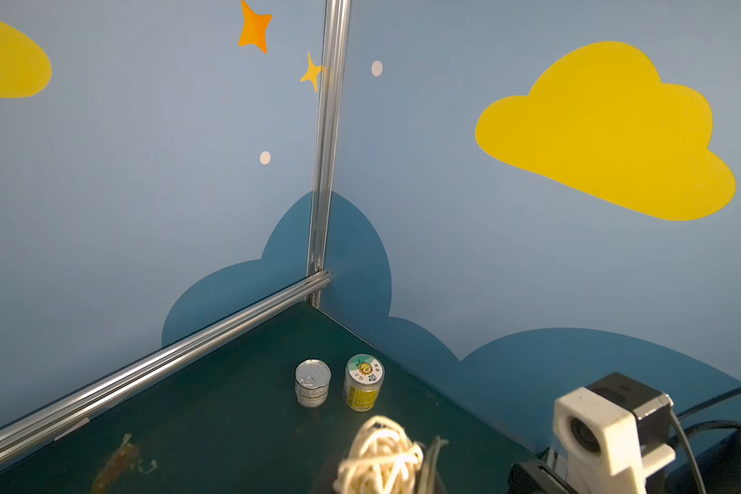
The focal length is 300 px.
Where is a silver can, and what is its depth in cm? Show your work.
Pixel: (312, 372)
Opposite edges: (295, 382), (329, 384)
Apparent span = √((329 − 295)² + (384 − 382)²) = 34 px
True span ≈ 6.7 cm
Distance from the camera = focal length × true span ÷ apparent span = 300 × 6.7 ÷ 34 = 59.1 cm
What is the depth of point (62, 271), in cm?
42.8
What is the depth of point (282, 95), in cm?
57.7
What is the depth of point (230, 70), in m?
0.486
